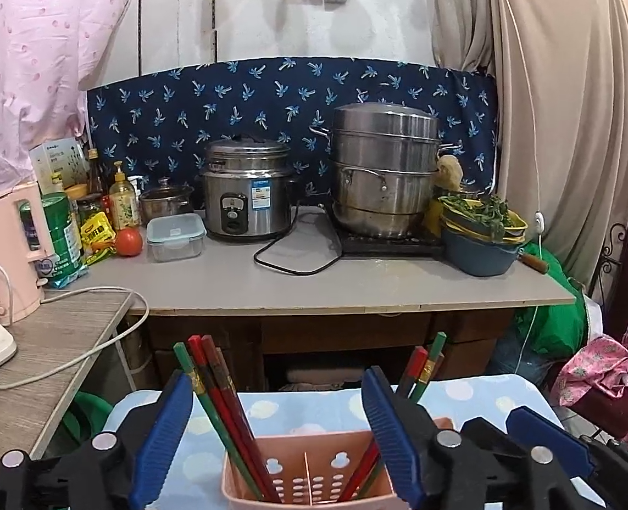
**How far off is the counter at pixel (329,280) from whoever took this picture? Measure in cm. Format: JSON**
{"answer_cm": 72.6}

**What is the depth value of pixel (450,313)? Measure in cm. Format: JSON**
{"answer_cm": 83.6}

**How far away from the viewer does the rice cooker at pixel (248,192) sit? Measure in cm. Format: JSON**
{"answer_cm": 83.3}

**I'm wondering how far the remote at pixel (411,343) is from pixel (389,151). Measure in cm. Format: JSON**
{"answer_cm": null}

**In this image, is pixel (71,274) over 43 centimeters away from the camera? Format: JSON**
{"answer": true}

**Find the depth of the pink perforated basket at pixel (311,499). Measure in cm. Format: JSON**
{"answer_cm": 26.2}

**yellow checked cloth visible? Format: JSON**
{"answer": false}

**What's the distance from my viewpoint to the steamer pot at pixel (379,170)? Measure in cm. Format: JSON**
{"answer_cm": 76.7}

